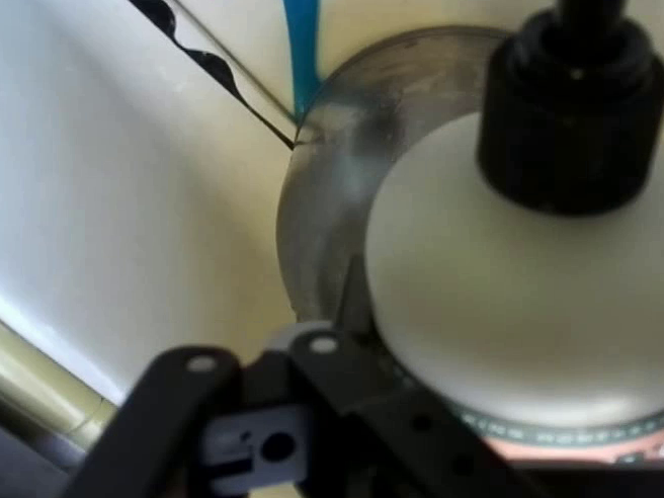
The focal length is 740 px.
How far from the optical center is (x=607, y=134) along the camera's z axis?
97 mm

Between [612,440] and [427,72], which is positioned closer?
[612,440]

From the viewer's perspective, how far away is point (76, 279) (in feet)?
1.265

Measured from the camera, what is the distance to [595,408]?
0.337ft

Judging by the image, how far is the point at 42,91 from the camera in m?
0.374

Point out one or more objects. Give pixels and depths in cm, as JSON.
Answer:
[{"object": "bottle", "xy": [554, 289], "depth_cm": 10.4}]

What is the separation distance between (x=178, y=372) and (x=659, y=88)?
0.265 ft

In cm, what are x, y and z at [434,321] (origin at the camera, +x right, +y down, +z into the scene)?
(1.5, 1.1, 10.9)

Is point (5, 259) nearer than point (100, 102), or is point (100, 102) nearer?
point (5, 259)

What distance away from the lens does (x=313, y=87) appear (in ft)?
1.308

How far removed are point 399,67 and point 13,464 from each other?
27.1 centimetres

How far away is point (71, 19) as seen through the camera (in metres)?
0.382

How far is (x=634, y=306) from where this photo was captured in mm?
104

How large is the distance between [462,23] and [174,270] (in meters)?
0.211

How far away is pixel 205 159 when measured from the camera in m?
0.442

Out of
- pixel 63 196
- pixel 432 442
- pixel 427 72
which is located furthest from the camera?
pixel 63 196

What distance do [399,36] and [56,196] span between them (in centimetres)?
18.8

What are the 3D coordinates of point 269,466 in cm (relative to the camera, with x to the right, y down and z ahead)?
(-1.0, 3.4, 11.9)
